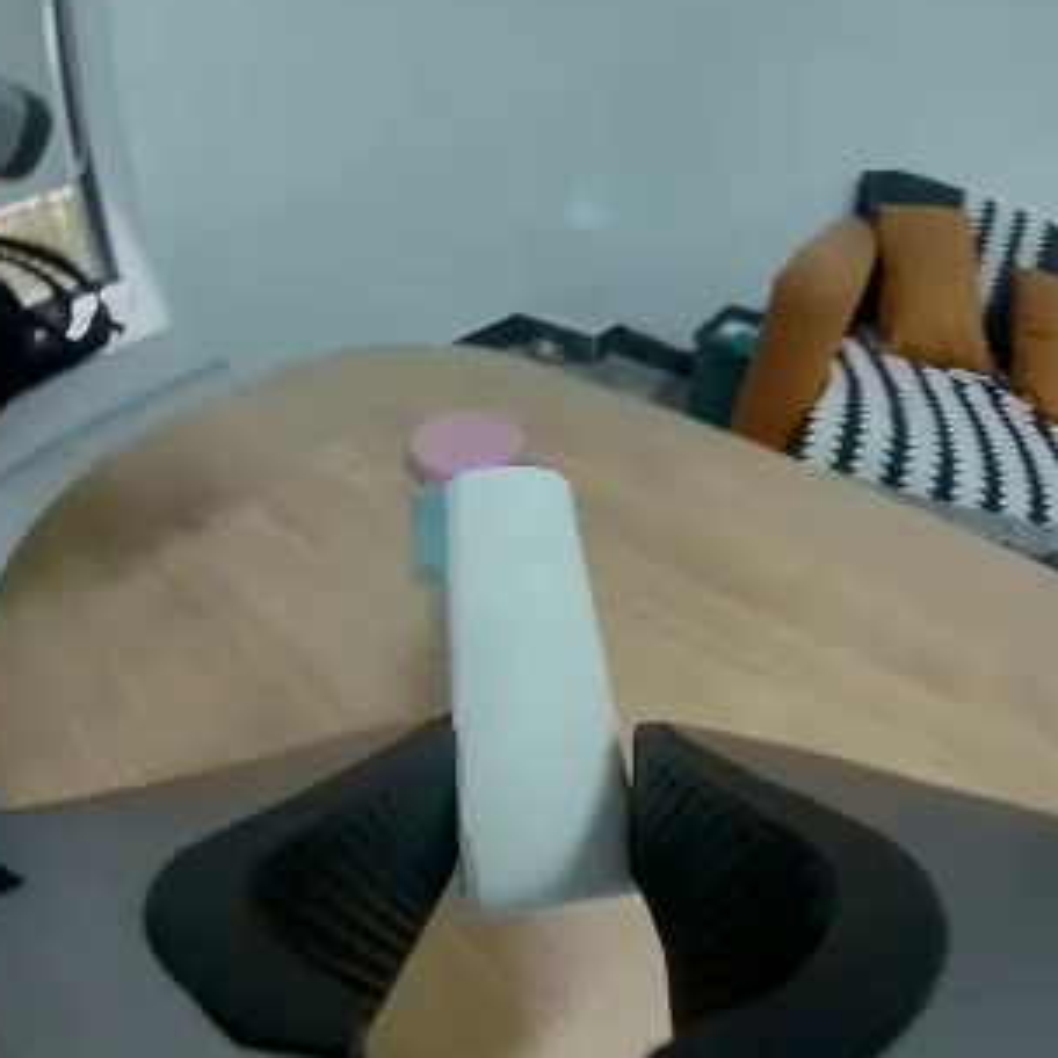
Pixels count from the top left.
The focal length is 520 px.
The real-world width of the white tube at (520, 642) is close to 0.034 m.
